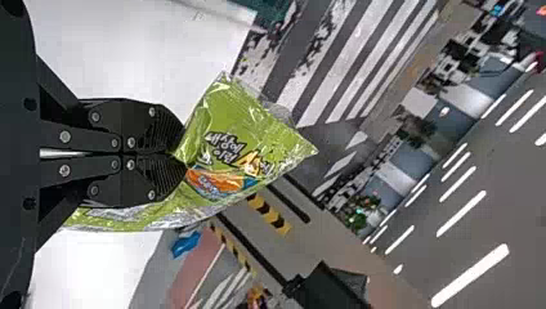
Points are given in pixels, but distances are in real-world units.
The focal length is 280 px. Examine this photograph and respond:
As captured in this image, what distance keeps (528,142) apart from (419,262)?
307.9 centimetres

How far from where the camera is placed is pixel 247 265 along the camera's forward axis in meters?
2.798

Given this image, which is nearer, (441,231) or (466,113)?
(441,231)

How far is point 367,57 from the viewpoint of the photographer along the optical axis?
3.591m

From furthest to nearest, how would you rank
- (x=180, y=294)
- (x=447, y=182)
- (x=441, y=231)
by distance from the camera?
(x=447, y=182) > (x=441, y=231) > (x=180, y=294)

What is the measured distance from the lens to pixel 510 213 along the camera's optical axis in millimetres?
3813

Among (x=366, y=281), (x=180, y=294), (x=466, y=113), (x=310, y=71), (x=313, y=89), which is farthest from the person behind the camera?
(x=466, y=113)

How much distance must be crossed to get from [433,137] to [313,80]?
1192.8cm

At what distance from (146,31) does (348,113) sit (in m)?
4.574

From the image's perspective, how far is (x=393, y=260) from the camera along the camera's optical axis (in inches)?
275.03

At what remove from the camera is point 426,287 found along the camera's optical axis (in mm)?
4266

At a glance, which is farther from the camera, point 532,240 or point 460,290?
point 460,290

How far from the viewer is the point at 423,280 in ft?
15.090

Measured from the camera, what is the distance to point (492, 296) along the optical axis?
283.9 centimetres

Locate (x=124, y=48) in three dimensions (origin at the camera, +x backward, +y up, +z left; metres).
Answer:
(-0.399, 0.152, 0.215)

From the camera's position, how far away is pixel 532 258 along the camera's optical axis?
277.2 cm

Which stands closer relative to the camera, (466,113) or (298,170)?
(298,170)

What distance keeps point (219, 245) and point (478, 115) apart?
40.952 ft

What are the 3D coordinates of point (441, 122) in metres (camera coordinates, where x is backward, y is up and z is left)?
(-12.386, 1.353, -7.493)

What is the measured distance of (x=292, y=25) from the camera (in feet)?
6.450

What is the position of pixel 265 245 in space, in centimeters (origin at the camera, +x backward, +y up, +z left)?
(-266.2, -88.0, 6.9)

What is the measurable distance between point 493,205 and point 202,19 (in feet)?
18.124

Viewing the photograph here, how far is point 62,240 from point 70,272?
144mm
